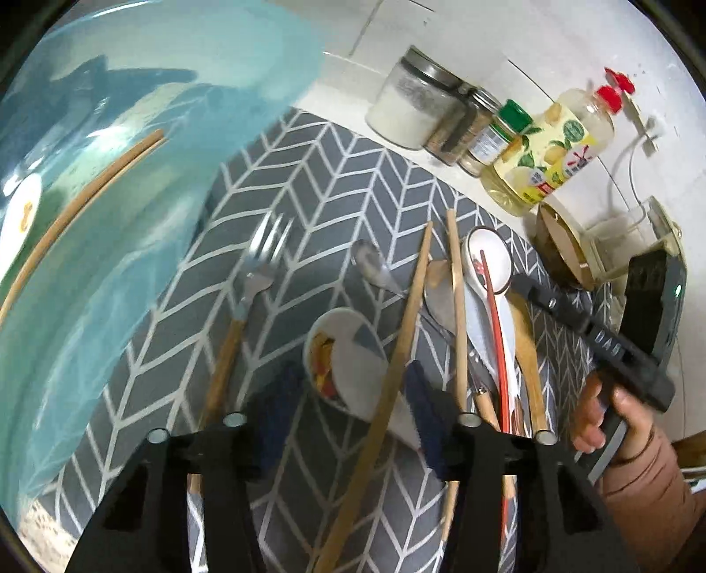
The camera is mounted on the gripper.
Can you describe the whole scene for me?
Assorted utensils are spread over a dark grey surface with a white zigzag pattern, next to a large translucent blue container. Several jars and a bottle with a yellow label stand along a white tiled wall. A hand at the right is holding a black device, and black gripper jaws show at the bottom.

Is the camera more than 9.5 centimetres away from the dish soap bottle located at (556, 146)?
yes

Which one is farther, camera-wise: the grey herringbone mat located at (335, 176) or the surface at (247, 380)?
grey herringbone mat located at (335, 176)

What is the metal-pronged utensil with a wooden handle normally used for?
Picking up food to eat

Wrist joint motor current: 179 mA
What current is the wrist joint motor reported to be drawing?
179 mA

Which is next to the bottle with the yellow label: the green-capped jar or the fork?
Jar

